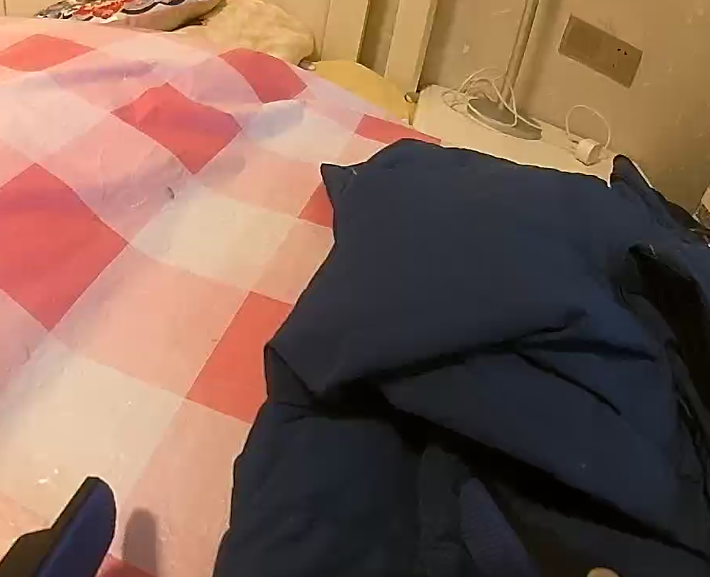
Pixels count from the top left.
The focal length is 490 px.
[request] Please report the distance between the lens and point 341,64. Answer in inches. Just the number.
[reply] 34.9
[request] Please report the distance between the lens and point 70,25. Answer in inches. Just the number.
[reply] 10.8
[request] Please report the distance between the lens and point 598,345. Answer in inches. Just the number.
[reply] 4.9
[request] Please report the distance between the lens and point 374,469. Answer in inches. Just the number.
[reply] 4.7
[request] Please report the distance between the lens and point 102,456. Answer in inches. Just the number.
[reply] 4.9
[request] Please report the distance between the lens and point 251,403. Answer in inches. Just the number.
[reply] 6.0
